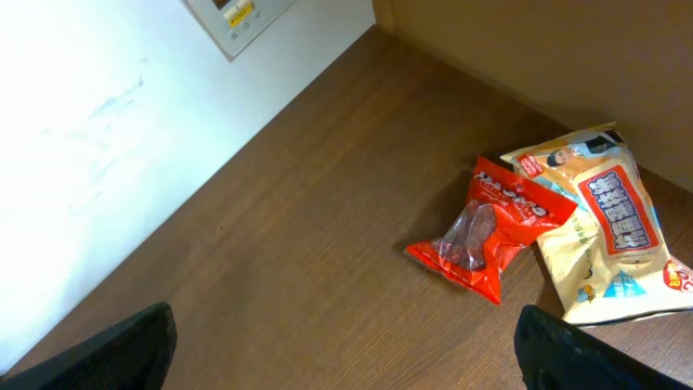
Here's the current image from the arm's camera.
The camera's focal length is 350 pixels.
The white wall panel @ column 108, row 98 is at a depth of 391 mm.
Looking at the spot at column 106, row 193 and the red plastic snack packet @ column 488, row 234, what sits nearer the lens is the red plastic snack packet @ column 488, row 234.
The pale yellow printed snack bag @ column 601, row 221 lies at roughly 349 mm from the camera.
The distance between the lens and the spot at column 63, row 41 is 334 mm.
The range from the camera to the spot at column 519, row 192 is 369 mm.
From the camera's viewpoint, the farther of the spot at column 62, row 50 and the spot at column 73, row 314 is the spot at column 73, row 314.
